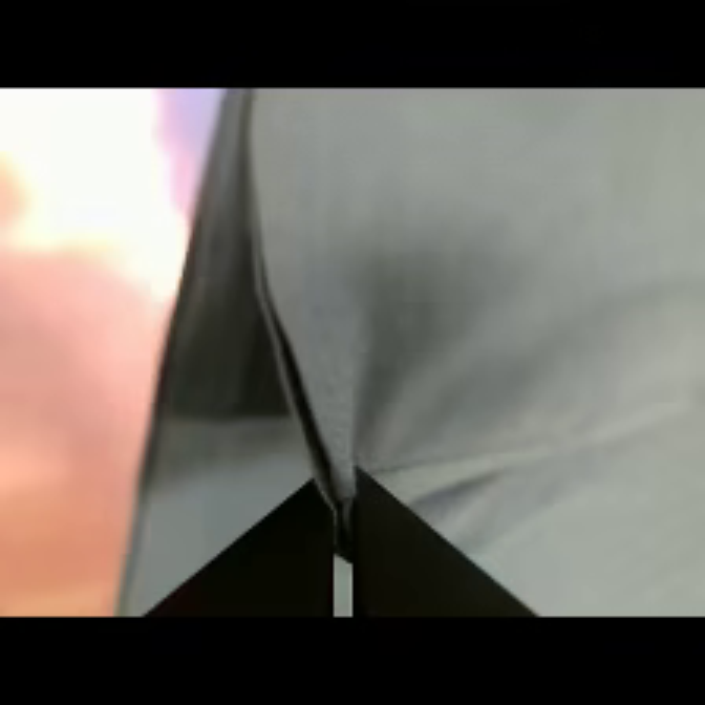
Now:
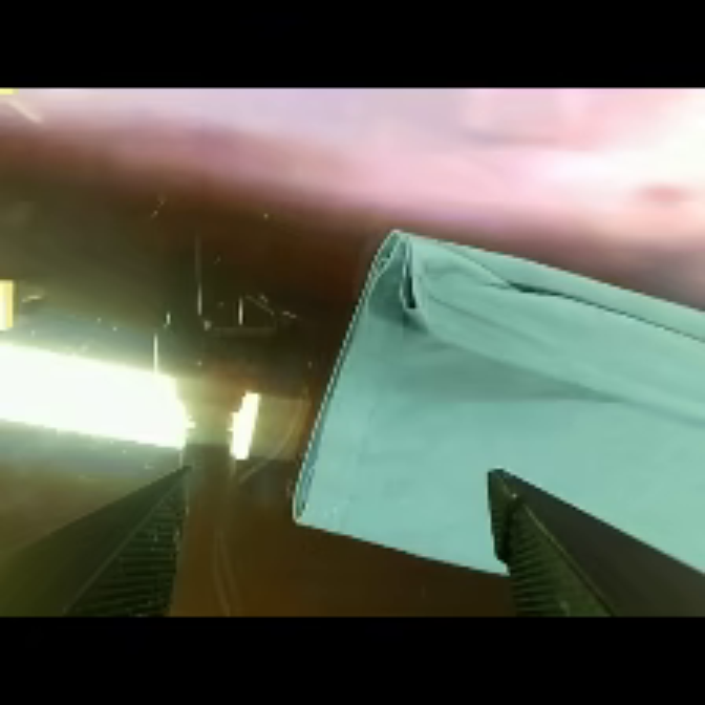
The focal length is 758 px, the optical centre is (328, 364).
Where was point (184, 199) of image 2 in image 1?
out of view
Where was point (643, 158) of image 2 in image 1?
out of view
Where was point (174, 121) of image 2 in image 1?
out of view
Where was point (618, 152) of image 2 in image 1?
out of view
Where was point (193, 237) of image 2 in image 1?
out of view
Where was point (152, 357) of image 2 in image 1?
out of view
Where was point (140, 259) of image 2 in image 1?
out of view
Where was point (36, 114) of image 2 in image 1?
out of view
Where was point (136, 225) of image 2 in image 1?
out of view
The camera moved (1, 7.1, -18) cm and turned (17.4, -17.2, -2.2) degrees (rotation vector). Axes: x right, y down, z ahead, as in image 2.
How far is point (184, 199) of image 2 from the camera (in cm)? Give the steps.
Match in image 1: out of view, so can't triangulate
Estimated depth: about 34.8 cm
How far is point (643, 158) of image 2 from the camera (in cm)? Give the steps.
Match in image 1: out of view, so can't triangulate
Estimated depth: about 37.5 cm
